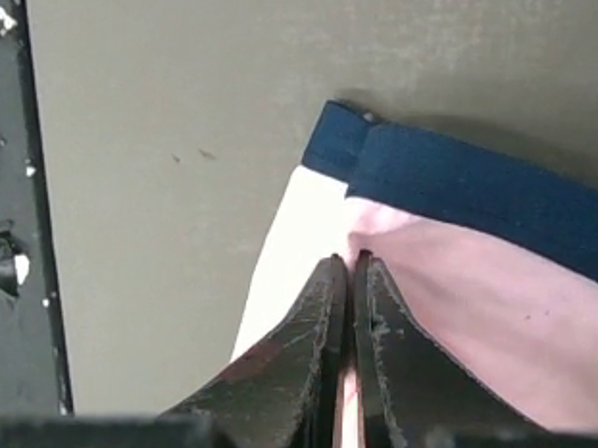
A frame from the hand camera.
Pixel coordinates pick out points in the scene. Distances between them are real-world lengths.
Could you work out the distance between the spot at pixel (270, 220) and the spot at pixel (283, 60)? Roughly 3.8 cm
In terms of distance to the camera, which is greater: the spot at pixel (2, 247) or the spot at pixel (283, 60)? The spot at pixel (2, 247)
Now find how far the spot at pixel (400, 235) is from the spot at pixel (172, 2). Roughly 7.5 cm
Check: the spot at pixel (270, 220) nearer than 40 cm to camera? Yes
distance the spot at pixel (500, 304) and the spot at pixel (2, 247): Roughly 13.7 cm
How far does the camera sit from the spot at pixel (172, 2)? Roughly 17.4 cm
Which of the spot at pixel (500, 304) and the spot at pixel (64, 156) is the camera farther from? The spot at pixel (64, 156)
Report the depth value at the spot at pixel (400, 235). Roughly 15.8 cm
